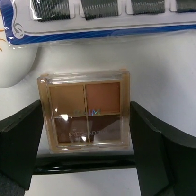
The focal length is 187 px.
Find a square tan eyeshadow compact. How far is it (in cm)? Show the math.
Position in the image: (86, 111)
Edge pixels: (83, 72), (87, 147)
Size in pixels = √((87 - 83)² + (147 - 72)²) = 75 px
Physical size ≈ 6.3 cm
Distance from the camera = focal length × physical size / size in pixels = 187 × 6.3 / 75 = 15.7 cm
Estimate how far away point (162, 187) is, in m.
0.073
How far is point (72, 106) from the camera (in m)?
0.143
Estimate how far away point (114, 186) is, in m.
0.183
